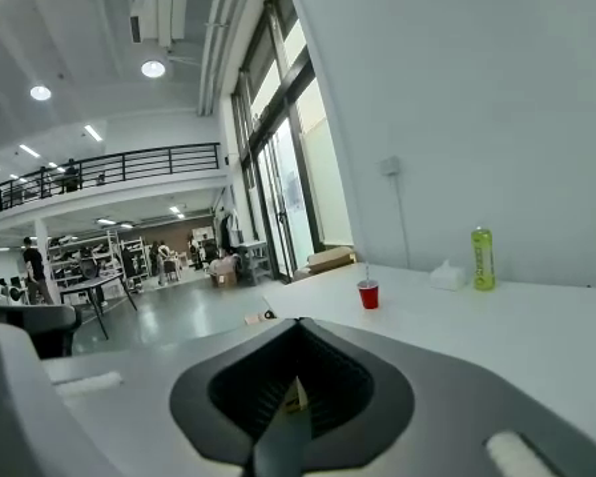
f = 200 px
1. The thin straw seen at [367, 273] — depth (meters)?
Approximately 0.99 metres
2. Which of the spot at [367, 77] and the spot at [131, 299] is the camera farther from?
The spot at [131, 299]
3. Tell me: the spot at [165, 280] or the spot at [256, 195], which is nearer the camera?
The spot at [256, 195]
4. What's the difference between how far the spot at [258, 63] is and how far the spot at [307, 287] is from the camera (meters)?
Approximately 1.95 metres
5. Find the distance between the spot at [256, 129] and the camera. (Unit: meters)
Approximately 3.03 metres
6. Please give distance of the thin straw seen at [367, 273] from the spot at [307, 287]. (Unit: meters)
Approximately 0.31 metres
